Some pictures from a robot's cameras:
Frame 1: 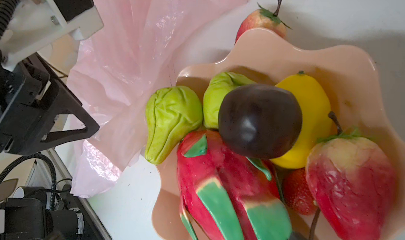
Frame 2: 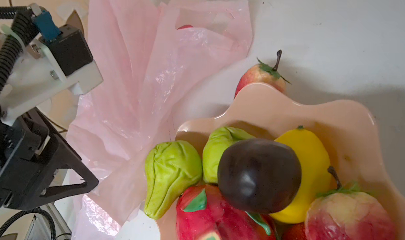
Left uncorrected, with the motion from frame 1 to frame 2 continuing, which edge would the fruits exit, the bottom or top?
Bottom.

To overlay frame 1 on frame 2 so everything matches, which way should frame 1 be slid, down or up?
Down.

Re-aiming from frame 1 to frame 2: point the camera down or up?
Up.

